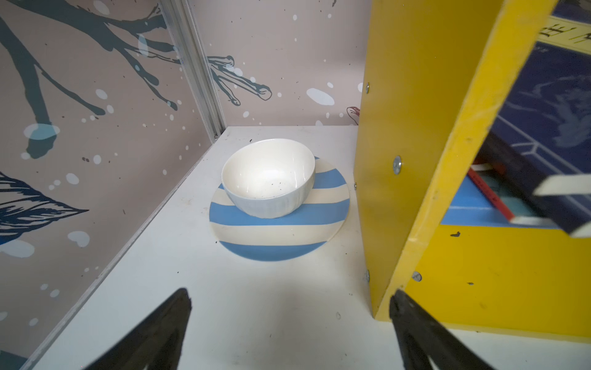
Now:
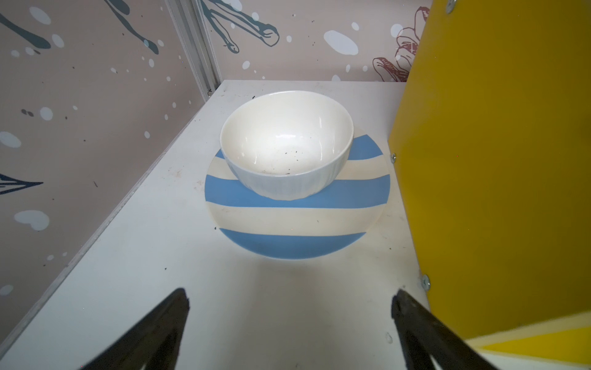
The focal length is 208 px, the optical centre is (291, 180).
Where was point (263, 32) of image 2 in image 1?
[259, 90]
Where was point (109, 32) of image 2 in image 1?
[144, 99]
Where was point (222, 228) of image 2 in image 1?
[221, 241]
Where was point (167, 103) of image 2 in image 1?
[181, 147]
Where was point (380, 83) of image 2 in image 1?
[353, 127]
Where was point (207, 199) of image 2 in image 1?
[211, 220]
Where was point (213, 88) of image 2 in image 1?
[219, 132]
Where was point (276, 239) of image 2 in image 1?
[261, 248]
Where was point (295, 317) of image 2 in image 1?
[272, 303]
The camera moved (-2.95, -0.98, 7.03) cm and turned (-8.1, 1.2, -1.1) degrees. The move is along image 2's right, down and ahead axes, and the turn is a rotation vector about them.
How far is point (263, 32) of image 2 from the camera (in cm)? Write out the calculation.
Same point in image 1: (259, 90)
Lens distortion: small, but non-square pixels can throw off triangulation
Depth ≈ 38.6 cm
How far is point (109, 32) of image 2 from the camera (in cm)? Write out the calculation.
Same point in image 1: (144, 99)
Lens distortion: small, but non-square pixels can throw off triangulation
Depth ≈ 27.0 cm
